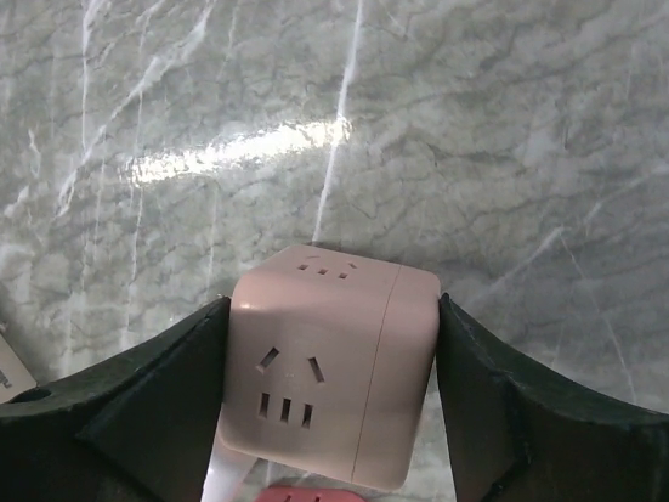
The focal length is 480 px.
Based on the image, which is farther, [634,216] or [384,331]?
[634,216]

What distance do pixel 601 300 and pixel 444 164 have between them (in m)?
0.072

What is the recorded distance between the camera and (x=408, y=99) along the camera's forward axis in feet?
0.541

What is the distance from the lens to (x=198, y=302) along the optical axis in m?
0.200

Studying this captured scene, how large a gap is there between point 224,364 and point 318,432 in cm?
3.3

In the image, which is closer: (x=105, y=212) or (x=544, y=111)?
(x=544, y=111)

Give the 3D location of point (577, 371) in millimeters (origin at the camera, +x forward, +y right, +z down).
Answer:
(169, 88, 43)

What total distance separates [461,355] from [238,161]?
4.55 inches

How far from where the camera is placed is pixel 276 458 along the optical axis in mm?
138

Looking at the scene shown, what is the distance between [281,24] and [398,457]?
0.148 meters

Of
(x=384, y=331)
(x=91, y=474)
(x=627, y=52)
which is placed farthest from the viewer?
(x=627, y=52)

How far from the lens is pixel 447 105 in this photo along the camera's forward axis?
0.533 ft

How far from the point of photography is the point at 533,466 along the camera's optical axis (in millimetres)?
65

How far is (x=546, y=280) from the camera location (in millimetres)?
165

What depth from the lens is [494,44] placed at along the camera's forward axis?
15.5cm

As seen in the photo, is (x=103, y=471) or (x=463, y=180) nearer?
(x=103, y=471)

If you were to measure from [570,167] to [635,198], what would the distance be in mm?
24

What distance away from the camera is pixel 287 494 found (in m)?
0.202

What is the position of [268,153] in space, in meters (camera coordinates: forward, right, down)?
(0.180, -0.025, -0.036)

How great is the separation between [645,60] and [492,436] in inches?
5.19

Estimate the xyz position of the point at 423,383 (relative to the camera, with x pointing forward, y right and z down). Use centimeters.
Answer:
(12.8, 2.4, 3.6)

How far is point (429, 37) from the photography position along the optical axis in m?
0.160

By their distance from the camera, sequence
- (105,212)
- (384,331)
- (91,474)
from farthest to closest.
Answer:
(105,212) → (384,331) → (91,474)
